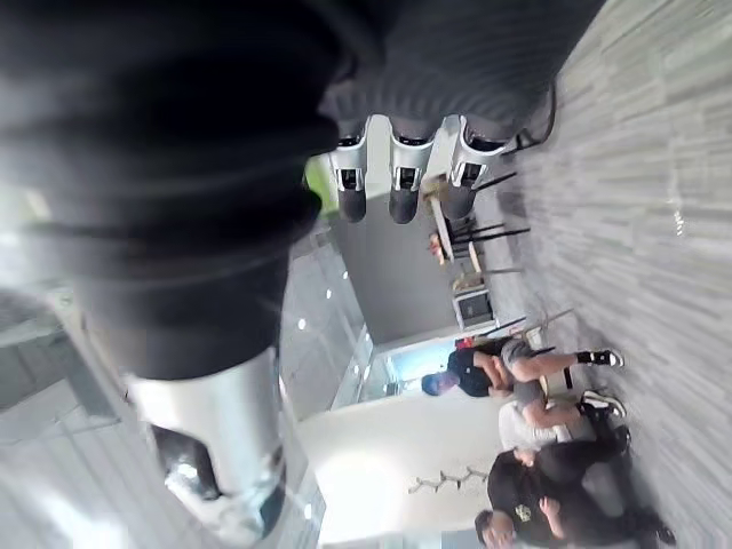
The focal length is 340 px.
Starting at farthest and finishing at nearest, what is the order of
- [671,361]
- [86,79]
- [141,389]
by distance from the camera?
[671,361] > [141,389] > [86,79]

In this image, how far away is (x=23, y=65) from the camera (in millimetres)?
40

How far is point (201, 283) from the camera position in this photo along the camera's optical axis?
67 mm

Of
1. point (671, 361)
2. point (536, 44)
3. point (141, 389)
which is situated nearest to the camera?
point (536, 44)

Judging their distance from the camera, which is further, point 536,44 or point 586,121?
point 586,121

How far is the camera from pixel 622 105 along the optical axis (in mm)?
1185

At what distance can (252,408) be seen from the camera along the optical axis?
94 millimetres

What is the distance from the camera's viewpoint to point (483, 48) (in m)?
0.06

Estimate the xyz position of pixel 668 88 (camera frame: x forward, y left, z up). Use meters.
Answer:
(0.985, -0.904, 0.575)

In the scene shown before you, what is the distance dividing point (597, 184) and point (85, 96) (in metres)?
1.77

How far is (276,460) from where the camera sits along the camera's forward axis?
0.13 m

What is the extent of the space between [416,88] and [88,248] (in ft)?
0.23

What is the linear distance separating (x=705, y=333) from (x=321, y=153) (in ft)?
4.96

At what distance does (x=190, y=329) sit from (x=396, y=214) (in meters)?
0.11

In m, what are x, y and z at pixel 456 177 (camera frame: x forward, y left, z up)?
(0.129, -0.037, 0.041)

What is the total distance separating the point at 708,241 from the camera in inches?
38.93

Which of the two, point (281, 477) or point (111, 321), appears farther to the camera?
point (281, 477)

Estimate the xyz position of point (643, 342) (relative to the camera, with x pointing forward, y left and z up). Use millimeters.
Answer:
(1397, -1162, -228)

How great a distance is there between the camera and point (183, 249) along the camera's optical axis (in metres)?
0.06

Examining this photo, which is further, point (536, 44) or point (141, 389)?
point (141, 389)

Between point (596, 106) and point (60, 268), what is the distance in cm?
172.8

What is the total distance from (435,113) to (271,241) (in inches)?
1.96

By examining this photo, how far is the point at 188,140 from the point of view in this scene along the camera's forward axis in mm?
50
